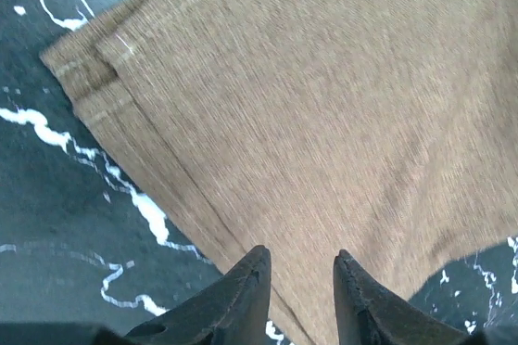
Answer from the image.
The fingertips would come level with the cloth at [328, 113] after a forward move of 3.3 inches.
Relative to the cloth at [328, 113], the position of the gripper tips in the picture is lower.
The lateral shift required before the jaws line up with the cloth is 0.5 inches right.
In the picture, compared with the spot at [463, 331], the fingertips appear higher.
